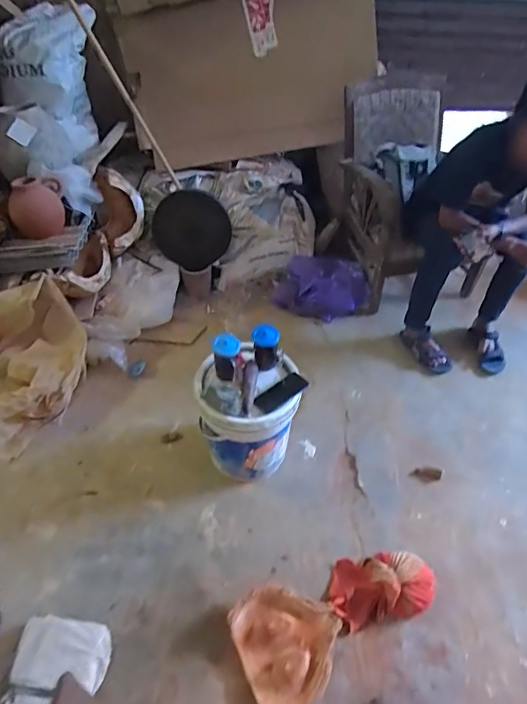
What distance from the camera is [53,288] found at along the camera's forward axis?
1564 mm

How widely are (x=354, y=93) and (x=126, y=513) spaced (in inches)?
69.15

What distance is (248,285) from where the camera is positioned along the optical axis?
6.660ft

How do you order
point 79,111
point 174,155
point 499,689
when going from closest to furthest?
point 499,689 < point 79,111 < point 174,155

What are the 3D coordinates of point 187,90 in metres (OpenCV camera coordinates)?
(-0.350, -1.207, 2.037)

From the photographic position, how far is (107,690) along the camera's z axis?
1.051 metres

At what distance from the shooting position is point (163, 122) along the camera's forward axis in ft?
6.763

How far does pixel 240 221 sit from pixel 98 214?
23.13 inches

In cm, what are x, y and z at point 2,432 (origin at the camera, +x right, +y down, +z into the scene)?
(-86.1, 26.4, 145.3)

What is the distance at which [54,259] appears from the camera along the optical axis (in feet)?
5.670

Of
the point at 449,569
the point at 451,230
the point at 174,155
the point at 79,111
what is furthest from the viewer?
the point at 174,155

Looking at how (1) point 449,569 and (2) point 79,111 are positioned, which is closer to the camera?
(1) point 449,569

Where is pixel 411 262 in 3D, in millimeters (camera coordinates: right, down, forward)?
(619, -372, 1840)

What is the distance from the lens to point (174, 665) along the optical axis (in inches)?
43.45

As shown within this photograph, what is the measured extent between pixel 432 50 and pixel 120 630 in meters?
2.836

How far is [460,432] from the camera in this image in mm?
1556

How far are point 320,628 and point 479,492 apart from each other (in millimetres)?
651

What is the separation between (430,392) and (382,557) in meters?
0.665

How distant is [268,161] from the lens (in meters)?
1.971

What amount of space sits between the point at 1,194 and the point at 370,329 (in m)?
1.498

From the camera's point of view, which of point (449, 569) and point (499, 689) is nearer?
point (499, 689)

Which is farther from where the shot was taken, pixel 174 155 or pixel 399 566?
pixel 174 155

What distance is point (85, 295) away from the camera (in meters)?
1.778
